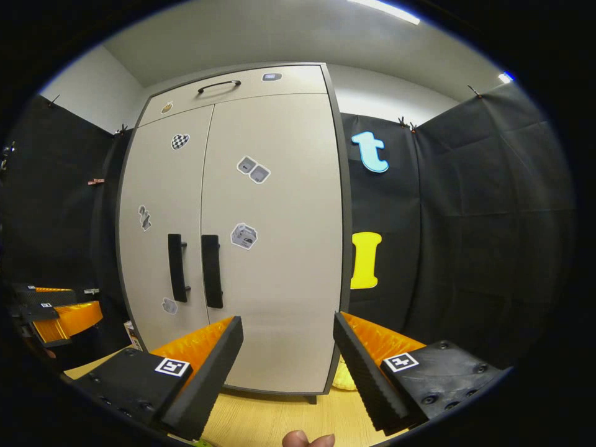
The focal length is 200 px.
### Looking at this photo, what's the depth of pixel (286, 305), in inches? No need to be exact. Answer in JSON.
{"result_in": 13}

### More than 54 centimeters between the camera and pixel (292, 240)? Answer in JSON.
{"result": false}

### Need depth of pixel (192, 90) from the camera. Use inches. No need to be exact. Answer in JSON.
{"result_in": 15}

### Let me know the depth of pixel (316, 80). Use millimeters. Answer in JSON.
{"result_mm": 388}

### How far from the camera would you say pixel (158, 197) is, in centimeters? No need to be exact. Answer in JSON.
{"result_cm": 37}

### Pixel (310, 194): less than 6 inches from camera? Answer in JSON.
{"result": false}

